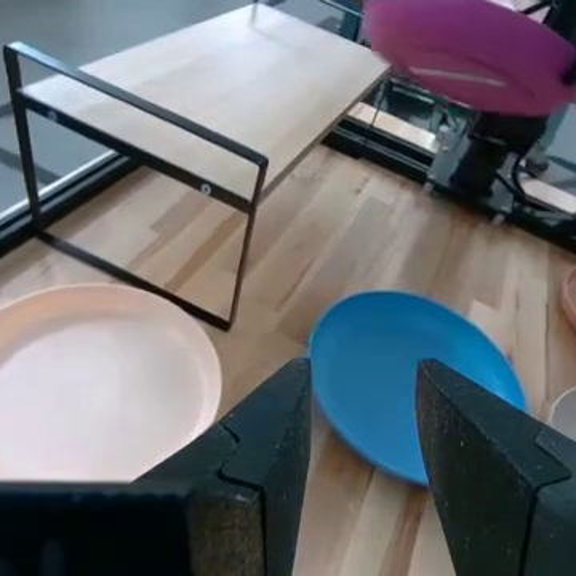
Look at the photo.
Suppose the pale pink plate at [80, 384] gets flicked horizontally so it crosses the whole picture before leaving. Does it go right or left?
right

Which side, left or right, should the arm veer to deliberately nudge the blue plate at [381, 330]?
right

